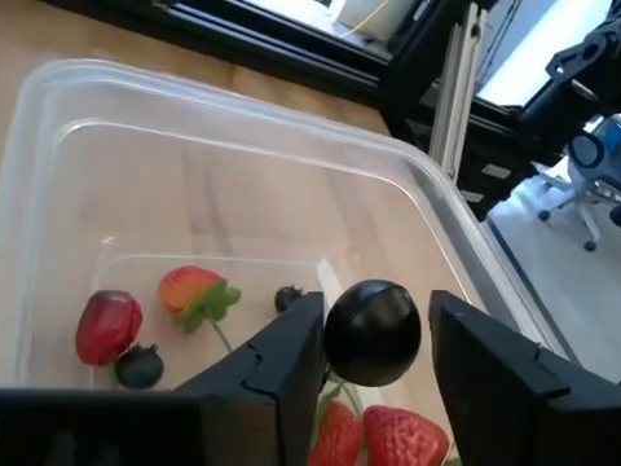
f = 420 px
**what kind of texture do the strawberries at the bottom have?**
small seed-like dimples

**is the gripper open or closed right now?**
it's partly open, with a shiny dark ball between its fingers.

**Quick one: depth of pixel (0, 78)? Tell me briefly.**
Pixel (0, 78) appears at a camera distance of 0.202 m.

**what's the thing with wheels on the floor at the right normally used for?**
sitting on

**For this photo, is pixel (595, 378) or the dark berry at (373, 333) closer to the camera? Use a full sentence.**
From the camera's viewpoint, the closer of pixel (595, 378) and the dark berry at (373, 333) is pixel (595, 378).

